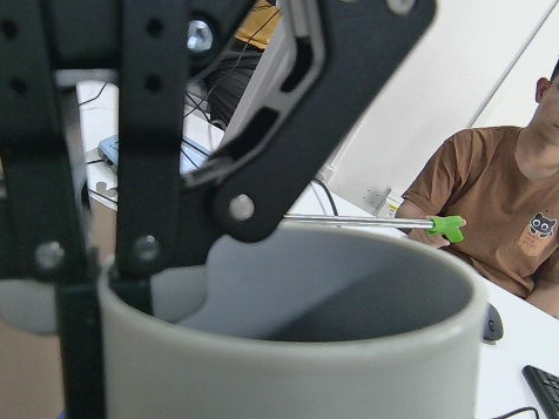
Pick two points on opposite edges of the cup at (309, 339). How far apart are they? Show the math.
Physical size ≈ 7.2 cm
Opposite edges: (103, 339), (479, 339)
Size in the image = 479 - 103 = 376 px
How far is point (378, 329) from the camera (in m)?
0.152
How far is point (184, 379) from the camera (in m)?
0.092
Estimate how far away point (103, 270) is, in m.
0.108
